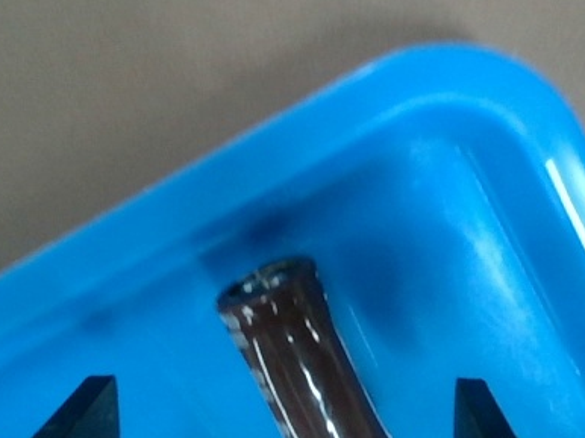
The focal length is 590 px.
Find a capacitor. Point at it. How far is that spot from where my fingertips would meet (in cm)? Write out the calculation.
Where the fingertips would meet: at (286, 411), depth ≈ 16.4 cm
Capacitor: at (305, 373), depth ≈ 15.3 cm
Ahead = object depth - fingertip depth = 15.3 - 16.4 = -1.1 cm
Right of the fingertips ≈ 0.6 cm
Down from the fingertips ≈ -1.4 cm
Distance = √(ahead² + right² + down²) = √((-1.1)² + 0.6² + (-1.4)²) = 1.9 cm
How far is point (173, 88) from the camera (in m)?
0.168
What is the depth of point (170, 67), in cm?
16.7
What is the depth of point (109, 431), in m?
0.146
